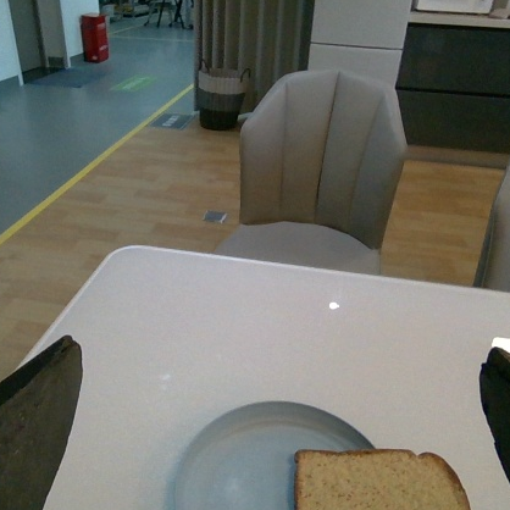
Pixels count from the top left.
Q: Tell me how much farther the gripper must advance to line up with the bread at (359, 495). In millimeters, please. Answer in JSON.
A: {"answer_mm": 182}
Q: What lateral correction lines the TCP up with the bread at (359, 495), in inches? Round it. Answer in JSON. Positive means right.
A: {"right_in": 4}
